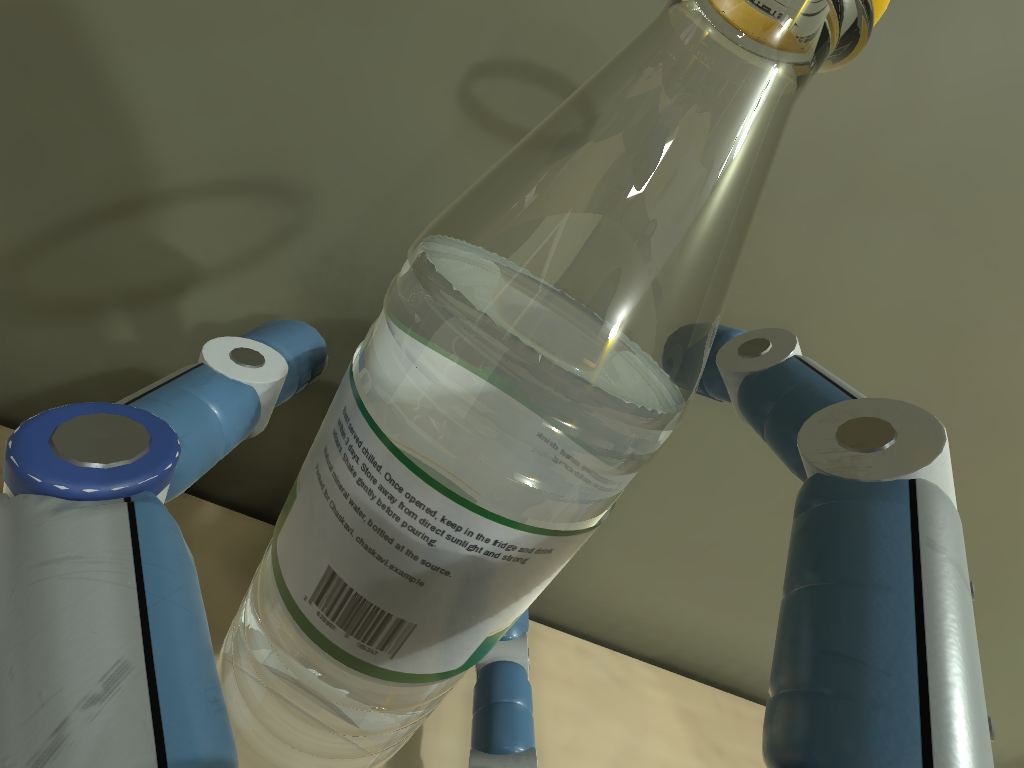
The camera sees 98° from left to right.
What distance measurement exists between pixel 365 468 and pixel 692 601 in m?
0.191

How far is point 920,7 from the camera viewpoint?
0.362 feet

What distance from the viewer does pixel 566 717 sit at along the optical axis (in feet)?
0.573

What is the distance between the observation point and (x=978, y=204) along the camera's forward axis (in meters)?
0.132

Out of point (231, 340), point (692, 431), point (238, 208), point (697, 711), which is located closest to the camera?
point (231, 340)

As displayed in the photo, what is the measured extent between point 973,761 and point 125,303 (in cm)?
19.8

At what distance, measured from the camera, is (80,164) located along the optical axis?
0.397 ft

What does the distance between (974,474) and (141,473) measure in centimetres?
26.3

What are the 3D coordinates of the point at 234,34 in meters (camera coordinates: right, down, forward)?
(-0.068, -0.086, 0.109)

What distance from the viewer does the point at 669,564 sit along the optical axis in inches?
7.70

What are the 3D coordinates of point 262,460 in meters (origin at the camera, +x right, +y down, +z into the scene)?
(-0.093, 0.029, 0.166)

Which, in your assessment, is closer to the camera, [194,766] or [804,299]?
[194,766]

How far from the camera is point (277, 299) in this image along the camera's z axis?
0.139 meters

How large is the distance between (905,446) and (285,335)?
0.389 feet

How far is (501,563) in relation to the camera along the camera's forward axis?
0.077m

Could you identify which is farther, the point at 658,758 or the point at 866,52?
the point at 658,758

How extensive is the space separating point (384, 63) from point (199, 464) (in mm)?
104

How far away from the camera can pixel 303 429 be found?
16.0 cm

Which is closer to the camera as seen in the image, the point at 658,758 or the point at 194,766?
the point at 194,766

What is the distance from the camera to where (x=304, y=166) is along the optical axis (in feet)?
0.402

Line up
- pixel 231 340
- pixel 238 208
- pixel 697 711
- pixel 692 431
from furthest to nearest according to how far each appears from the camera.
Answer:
1. pixel 697 711
2. pixel 692 431
3. pixel 238 208
4. pixel 231 340

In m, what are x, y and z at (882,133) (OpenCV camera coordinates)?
(0.102, -0.069, 0.123)

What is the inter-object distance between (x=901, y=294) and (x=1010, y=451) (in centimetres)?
9.2
